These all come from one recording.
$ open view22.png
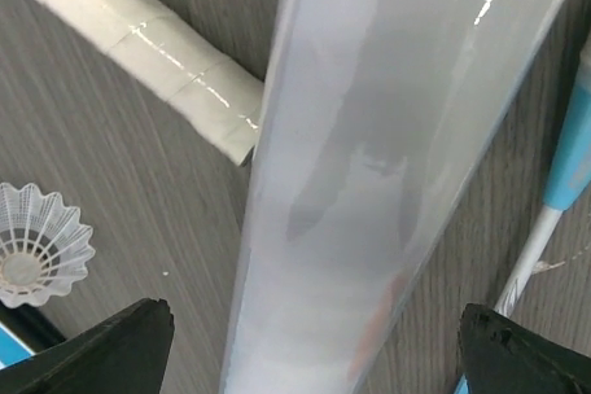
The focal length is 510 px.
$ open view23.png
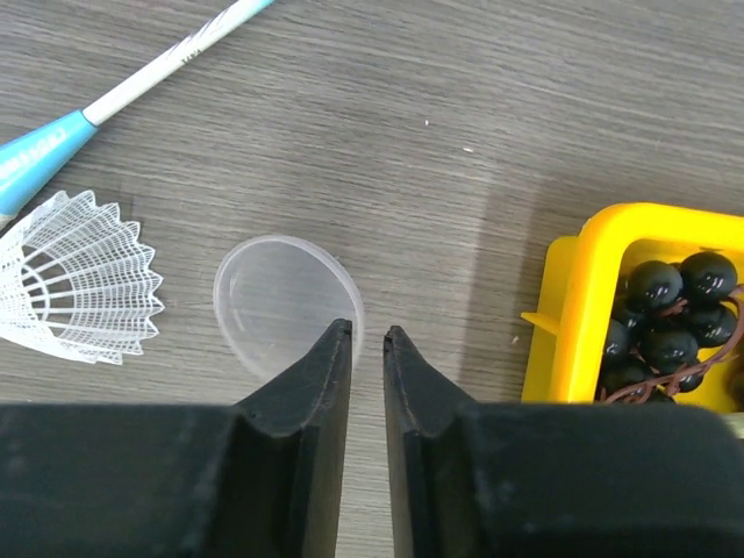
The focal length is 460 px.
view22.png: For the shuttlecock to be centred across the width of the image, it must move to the right.
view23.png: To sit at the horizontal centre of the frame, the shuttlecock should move right.
